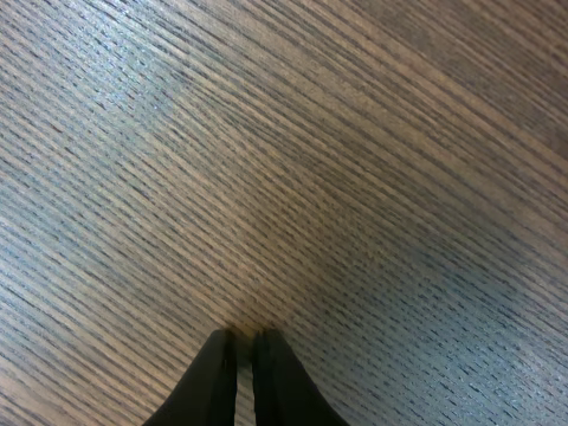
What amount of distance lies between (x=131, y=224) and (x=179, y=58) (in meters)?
0.041

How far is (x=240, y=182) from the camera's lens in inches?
3.63

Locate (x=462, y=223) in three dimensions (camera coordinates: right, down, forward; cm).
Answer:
(4.4, 0.2, 9.9)

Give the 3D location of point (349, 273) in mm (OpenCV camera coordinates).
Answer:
(16, 15, 98)

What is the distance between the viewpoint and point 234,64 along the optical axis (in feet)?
0.288

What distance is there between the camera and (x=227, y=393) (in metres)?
0.088

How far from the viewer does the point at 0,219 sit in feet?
0.289

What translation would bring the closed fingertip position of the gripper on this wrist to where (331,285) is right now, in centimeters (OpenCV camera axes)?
(2.1, -1.6, 0.4)

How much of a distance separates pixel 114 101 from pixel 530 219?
0.105 metres

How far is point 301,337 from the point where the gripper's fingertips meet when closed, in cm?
1.5

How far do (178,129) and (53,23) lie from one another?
0.037 metres

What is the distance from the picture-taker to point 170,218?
9.2 centimetres

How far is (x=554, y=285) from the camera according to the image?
0.104 meters

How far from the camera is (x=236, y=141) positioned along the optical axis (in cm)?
9.1

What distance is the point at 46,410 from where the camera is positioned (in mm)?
97

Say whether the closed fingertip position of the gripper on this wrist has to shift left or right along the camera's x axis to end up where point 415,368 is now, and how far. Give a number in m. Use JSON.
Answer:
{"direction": "right", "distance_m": 0.044}

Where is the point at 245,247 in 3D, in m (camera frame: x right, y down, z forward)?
(-0.010, 0.009, 0.095)

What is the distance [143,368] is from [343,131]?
0.079m

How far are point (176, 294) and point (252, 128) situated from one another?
0.045 metres

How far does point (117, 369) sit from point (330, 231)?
0.066 meters

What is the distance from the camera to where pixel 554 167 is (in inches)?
3.88

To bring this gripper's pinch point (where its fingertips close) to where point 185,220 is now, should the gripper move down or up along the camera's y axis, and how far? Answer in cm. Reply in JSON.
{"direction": "up", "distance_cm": 3.2}
